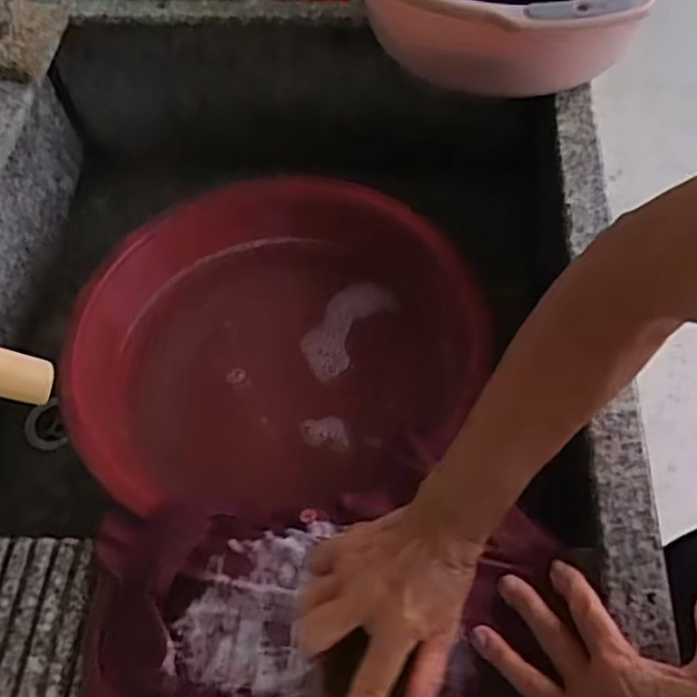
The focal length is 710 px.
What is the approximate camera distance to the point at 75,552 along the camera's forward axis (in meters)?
0.536

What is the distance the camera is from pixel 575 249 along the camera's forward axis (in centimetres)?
56.2

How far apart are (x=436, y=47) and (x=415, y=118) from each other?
0.237 meters

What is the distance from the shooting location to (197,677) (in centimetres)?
46.9

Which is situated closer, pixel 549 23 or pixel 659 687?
pixel 659 687

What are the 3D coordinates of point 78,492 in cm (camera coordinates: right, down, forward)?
(-26.4, 14.1, 69.7)

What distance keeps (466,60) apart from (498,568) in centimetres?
40.8

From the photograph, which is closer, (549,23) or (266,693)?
(266,693)

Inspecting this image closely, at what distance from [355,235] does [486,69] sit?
0.647ft

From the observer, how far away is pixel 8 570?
1.765 feet

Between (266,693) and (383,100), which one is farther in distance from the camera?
(383,100)

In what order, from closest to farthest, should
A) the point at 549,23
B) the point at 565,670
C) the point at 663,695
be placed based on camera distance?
the point at 663,695, the point at 565,670, the point at 549,23

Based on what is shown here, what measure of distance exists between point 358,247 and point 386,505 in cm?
28.0

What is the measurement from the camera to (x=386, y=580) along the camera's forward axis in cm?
41.8

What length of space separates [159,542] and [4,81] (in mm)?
469

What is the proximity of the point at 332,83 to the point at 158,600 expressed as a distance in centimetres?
56.9

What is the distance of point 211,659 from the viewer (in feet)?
1.556

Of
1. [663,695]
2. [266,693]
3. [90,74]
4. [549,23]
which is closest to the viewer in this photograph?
[663,695]

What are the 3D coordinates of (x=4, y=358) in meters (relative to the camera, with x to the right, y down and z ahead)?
(-0.164, 0.005, 0.339)

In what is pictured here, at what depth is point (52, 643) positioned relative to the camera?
0.504 meters

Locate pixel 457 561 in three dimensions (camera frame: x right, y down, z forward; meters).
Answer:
(0.065, 0.128, 0.426)

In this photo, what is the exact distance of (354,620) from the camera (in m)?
0.415

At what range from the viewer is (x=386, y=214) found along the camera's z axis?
2.270 feet
